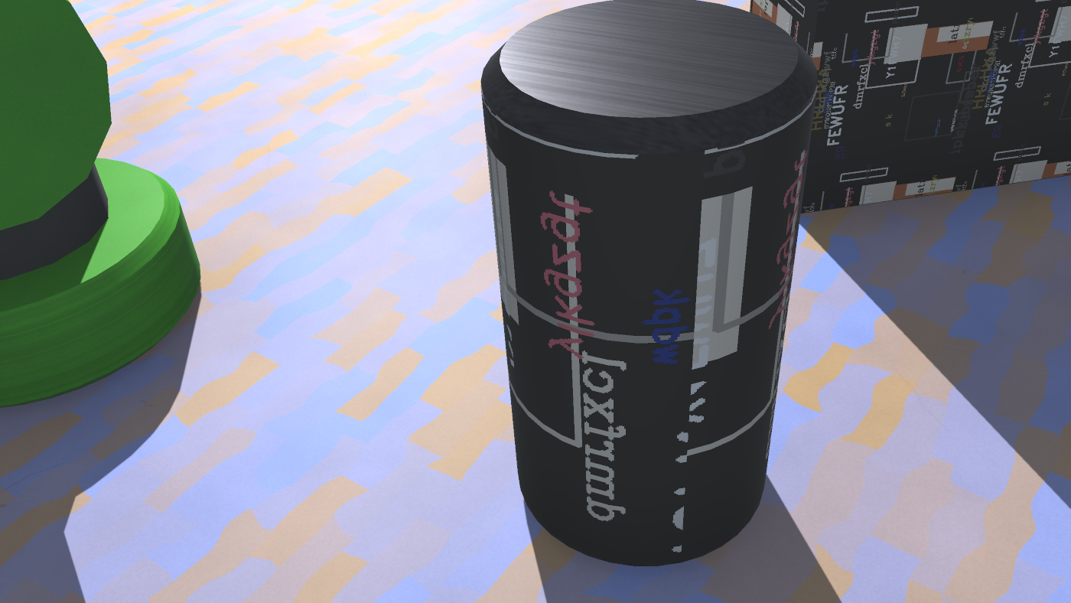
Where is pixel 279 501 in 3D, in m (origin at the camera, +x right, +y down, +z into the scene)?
(-0.070, 0.055, 0.262)

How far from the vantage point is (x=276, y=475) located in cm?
27.0

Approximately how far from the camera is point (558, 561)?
0.791 ft

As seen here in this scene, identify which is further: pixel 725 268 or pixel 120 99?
pixel 120 99

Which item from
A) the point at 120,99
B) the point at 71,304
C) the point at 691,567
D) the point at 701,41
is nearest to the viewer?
the point at 701,41

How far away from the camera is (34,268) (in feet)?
0.97

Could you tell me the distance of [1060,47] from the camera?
337 millimetres

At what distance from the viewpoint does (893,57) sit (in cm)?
32.8

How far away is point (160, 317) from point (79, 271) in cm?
3.0

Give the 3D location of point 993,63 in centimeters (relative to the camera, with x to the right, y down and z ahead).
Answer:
(16.1, -8.3, 33.6)

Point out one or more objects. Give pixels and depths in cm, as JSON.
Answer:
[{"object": "can", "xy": [646, 264], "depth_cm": 17.9}]

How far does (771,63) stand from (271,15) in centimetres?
44.6

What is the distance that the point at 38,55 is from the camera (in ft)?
0.84

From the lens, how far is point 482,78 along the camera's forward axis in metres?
0.19

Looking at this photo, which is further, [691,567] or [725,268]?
[691,567]

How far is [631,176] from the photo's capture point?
16.8 cm

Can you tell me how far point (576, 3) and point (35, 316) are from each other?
1.190ft

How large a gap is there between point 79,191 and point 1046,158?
0.34 m
